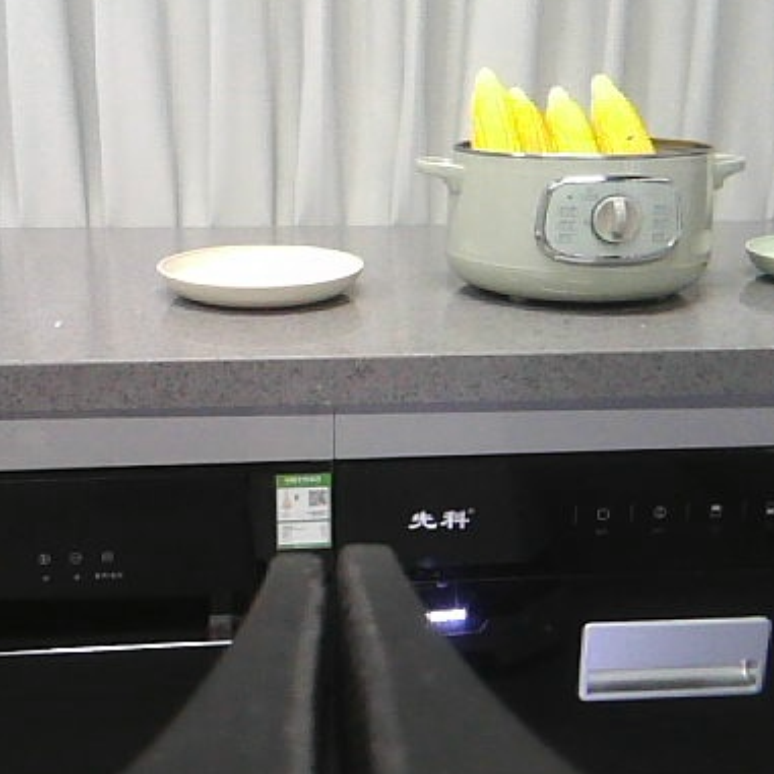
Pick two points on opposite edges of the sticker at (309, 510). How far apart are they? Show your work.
True size ≈ 4.2 cm
Edge pixels: (277, 510), (330, 510)
Size in the image = 330 - 277 = 53 px
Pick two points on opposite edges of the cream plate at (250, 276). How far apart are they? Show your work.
True size ≈ 17.4 cm
Edge pixels: (161, 276), (358, 276)
Size in the image = 358 - 161 = 197 px
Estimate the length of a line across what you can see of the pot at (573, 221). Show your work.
True size ≈ 22.5 cm
Edge pixels: (450, 223), (712, 220)
Size in the image = √((712 - 450)² + (223 - 220)²) = 262 px
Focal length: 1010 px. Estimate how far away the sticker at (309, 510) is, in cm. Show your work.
Depth = focal length · true size / size in the image = 1010 · 4.2 / 53 = 80.0 cm
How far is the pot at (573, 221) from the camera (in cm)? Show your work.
Depth = focal length · true size / size in the image = 1010 · 22.5 / 262 = 86.7 cm
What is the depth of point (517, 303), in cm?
90.8
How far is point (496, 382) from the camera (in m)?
0.766
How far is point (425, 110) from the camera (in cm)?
131.4
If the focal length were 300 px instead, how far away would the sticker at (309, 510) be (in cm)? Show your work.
Depth = focal length · true size / size in the image = 300 · 4.2 / 53 = 23.8 cm
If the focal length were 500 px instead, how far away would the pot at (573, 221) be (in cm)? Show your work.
Depth = focal length · true size / size in the image = 500 · 22.5 / 262 = 42.9 cm
